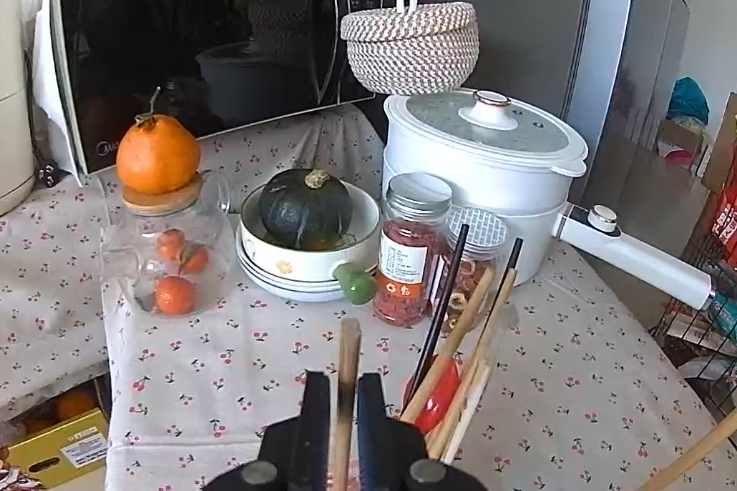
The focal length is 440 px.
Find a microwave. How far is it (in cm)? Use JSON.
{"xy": [226, 21], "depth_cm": 44.3}
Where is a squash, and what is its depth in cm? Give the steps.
Pixel: (305, 205)
Opposite edges: (259, 209), (352, 209)
Size in pixels = 352 - 259 = 93 px
Real size ≈ 9.7 cm
Depth = focal length · real size / size in pixels = 440 · 9.7 / 93 = 45.9 cm
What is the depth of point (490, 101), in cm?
43.0
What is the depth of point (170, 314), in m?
0.43
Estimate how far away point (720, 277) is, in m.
0.44
